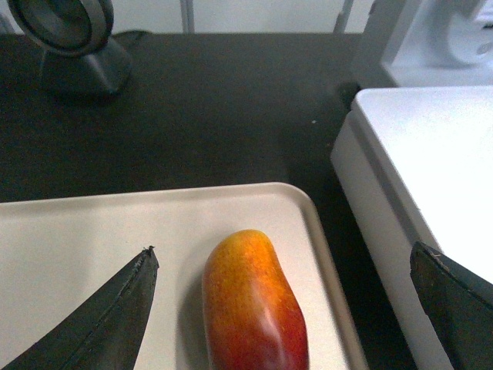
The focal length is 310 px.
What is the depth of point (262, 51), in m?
0.46
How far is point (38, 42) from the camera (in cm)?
31.1
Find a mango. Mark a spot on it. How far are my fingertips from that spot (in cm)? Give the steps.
Where the fingertips would meet: at (280, 262), depth ≈ 10.0 cm
Mango: at (253, 304), depth ≈ 17.2 cm
Ahead = object depth - fingertip depth = 17.2 - 10.0 = 7.2 cm
Right of the fingertips ≈ -0.9 cm
Down from the fingertips ≈ 4.0 cm
Straight-line distance = sqrt(ahead^2 + right^2 + down^2) = sqrt(7.2^2 + (-0.9)^2 + 4.0^2) = 8.3 cm
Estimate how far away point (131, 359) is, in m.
0.08
